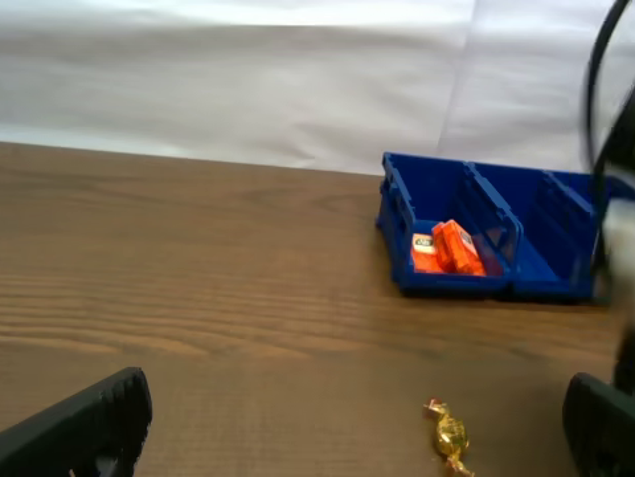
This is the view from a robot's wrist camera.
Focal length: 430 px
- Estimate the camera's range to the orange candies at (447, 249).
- approx. 39.7 centimetres
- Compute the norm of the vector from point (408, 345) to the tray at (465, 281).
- approx. 8.0 centimetres
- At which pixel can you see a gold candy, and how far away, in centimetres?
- (447, 437), 26.3 centimetres
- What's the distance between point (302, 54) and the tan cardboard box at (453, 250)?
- tan cardboard box not found
